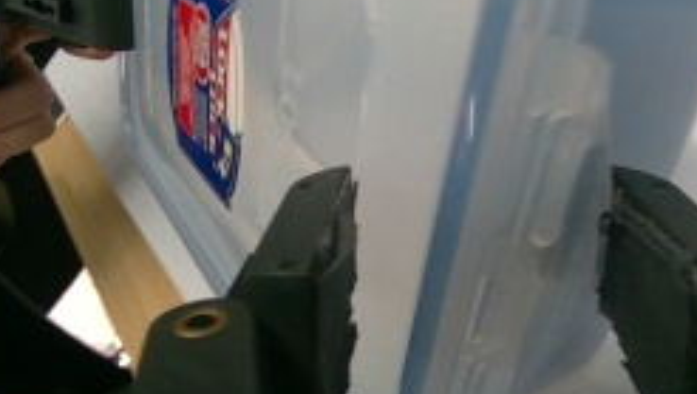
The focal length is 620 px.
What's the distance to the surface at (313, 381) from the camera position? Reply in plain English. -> 2.9 inches from the camera.
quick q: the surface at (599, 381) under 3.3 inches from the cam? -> No.
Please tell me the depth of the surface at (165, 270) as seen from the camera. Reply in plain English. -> That's 11.7 inches.
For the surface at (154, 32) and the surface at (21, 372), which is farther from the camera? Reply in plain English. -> The surface at (21, 372), by depth.
